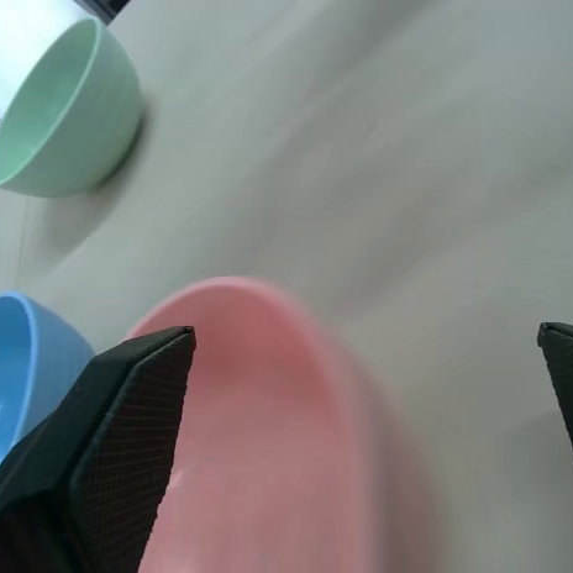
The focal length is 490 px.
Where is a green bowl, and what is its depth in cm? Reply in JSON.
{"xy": [69, 124], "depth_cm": 30.6}
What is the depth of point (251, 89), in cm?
27.8
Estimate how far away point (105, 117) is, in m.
0.326
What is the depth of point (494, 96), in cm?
17.1
